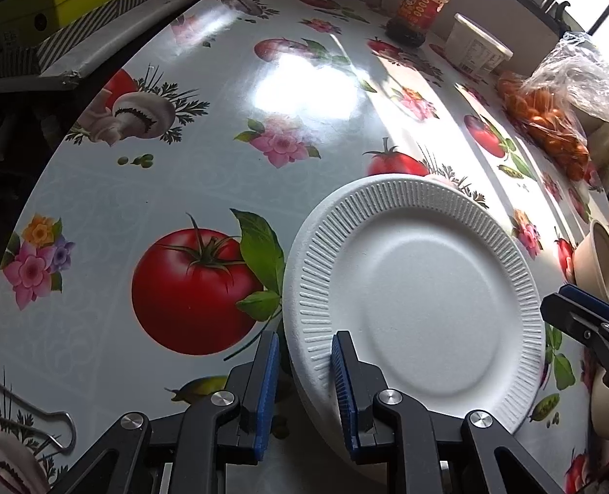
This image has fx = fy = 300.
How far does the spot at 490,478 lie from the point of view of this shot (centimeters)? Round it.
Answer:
4 centimeters
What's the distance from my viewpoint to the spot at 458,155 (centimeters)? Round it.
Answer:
26 centimeters
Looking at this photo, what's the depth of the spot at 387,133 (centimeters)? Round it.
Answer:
24 centimeters
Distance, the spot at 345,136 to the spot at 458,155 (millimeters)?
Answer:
123 millimeters
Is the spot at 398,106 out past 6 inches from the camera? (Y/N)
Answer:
Y
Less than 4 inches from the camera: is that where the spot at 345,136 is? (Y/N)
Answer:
N
